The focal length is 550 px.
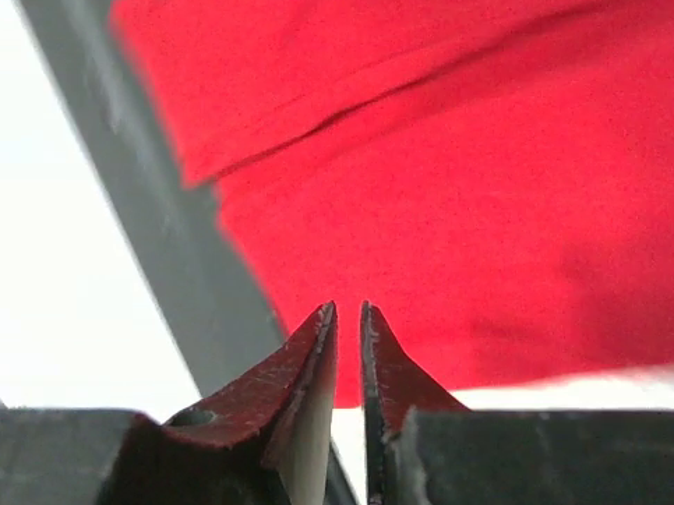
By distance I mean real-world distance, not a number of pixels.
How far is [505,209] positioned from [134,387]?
0.400 metres

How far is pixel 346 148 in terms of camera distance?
260 millimetres

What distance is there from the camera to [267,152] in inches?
11.47

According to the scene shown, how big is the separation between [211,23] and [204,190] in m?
0.098

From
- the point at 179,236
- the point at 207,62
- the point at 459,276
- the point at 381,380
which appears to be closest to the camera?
the point at 381,380

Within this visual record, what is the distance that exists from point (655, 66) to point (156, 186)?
0.291 m

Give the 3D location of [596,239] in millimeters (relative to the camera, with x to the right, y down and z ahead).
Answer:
(98, -5, 201)

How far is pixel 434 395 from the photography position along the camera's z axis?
8.6 cm

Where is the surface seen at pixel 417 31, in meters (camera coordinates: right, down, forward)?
(0.032, -0.088, 0.214)

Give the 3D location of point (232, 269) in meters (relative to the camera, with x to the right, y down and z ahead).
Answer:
(-0.065, 0.011, 0.350)

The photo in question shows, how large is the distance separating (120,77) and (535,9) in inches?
10.03

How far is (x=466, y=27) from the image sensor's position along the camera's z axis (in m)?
0.201

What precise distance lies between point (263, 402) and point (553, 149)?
0.523ft

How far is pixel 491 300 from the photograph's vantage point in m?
0.241

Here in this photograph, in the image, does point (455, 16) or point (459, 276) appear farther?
point (459, 276)

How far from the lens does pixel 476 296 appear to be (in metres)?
0.245

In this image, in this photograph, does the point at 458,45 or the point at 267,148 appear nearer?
the point at 458,45

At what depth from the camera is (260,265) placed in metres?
0.331

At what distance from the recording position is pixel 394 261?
26.7cm

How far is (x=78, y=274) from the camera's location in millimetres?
478

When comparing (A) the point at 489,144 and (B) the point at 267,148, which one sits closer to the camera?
(A) the point at 489,144

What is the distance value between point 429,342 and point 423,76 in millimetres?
130

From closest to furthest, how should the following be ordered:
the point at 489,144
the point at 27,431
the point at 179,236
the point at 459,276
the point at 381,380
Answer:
the point at 27,431 < the point at 381,380 < the point at 489,144 < the point at 459,276 < the point at 179,236
